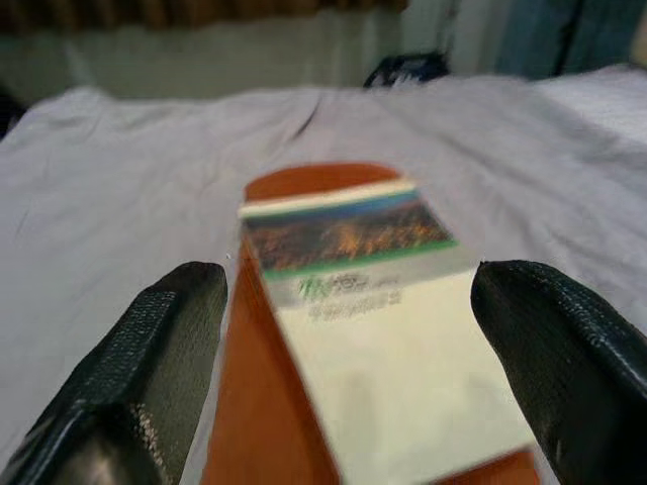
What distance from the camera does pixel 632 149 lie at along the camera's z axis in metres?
0.769

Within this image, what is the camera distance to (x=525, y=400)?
0.081 m

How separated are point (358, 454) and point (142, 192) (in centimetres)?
58.8

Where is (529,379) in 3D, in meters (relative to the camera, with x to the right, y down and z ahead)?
(0.040, 0.026, 0.079)

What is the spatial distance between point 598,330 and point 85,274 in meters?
0.580

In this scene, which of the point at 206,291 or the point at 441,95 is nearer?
the point at 206,291

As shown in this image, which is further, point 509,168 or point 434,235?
point 509,168

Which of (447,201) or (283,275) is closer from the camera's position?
(283,275)

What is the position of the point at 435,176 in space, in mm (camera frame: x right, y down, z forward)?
(198, -121, 736)

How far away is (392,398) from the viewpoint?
269 mm

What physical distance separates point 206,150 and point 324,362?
629 millimetres

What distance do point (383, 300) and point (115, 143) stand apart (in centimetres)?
72.7

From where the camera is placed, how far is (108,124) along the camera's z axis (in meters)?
0.884

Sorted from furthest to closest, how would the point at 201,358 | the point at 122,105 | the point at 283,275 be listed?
the point at 122,105
the point at 283,275
the point at 201,358

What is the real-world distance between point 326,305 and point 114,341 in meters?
0.268

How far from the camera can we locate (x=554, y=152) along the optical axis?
0.813 m

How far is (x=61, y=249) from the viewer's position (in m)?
0.565

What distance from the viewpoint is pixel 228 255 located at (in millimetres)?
549

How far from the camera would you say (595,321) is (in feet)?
0.219

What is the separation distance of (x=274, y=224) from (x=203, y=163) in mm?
427

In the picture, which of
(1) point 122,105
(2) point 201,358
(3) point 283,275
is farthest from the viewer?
(1) point 122,105

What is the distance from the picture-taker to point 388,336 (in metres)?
0.310

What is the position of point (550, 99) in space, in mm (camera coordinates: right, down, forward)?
(557, -357, 1002)
